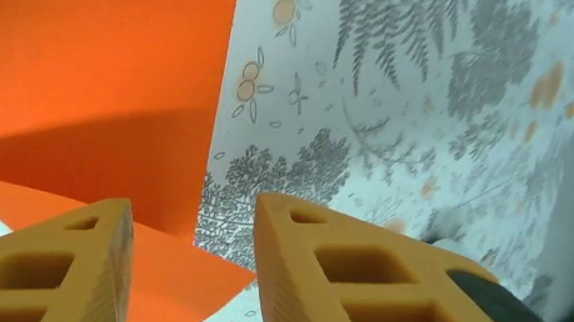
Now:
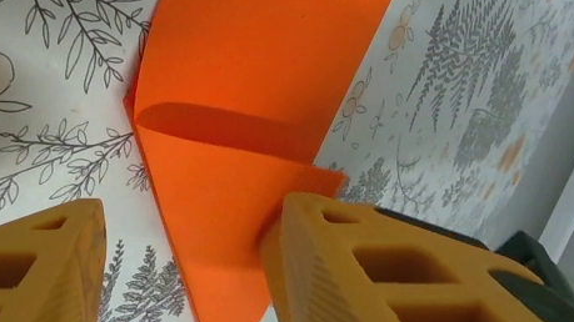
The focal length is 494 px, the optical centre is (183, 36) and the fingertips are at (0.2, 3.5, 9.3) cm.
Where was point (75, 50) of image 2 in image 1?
out of view
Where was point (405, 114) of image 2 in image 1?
[339, 80]
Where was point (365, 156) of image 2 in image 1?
[297, 131]
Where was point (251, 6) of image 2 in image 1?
[53, 29]
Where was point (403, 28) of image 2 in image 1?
[289, 0]
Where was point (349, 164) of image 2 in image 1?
[275, 143]
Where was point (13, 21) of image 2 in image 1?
out of view
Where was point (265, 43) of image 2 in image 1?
[88, 56]
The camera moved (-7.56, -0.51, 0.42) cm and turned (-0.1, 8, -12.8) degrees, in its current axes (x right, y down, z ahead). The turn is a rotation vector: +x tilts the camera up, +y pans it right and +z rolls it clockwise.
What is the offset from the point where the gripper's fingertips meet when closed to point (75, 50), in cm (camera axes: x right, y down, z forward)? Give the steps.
Same point in image 1: out of view, so can't triangulate
Depth by eye: about 10.3 cm
Right of the camera = (x - centre x) * depth / focal length = (75 - 183) * 10.3 / 494 = -2.3 cm
Down from the camera = (y - centre y) * depth / focal length = (50 - 36) * 10.3 / 494 = 0.3 cm
Offset = (right, down, depth) - fingertips = (-2.3, 0.3, 10.3) - (0.2, 3.5, 9.3) = (-2.5, -3.2, 1.0) cm
Would the fingertips close on that exact spot? no
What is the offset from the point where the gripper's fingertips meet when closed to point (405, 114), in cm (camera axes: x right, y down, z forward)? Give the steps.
Same point in image 1: (339, 80)
Lens distortion: small
Corrected for the turn = (339, 80) rotated by (0.1, -8, 12.8) degrees = (254, 103)
Shift in x = 254 - 405 = -151 px
Pixels from centre = 254 - 183 = 71 px
Depth = (focal length * move right - pixels from centre * move ahead) / shift = (494 * (-7.56) - 71 * 0.42) / (-151) = (-3734.64 - 29.82) / (-151) = -3764.46 / (-151) = 24.9 cm
Right of the camera = (x - centre x) * depth / focal length = (405 - 183) * 24.9 / 494 = 11.2 cm
Down from the camera = (y - centre y) * depth / focal length = (114 - 36) * 24.9 / 494 = 3.9 cm
Offset = (right, down, depth) - fingertips = (11.2, 3.9, 24.9) - (0.2, 3.5, 9.3) = (11.0, 0.4, 15.6) cm
Would the fingertips close on that exact spot? no
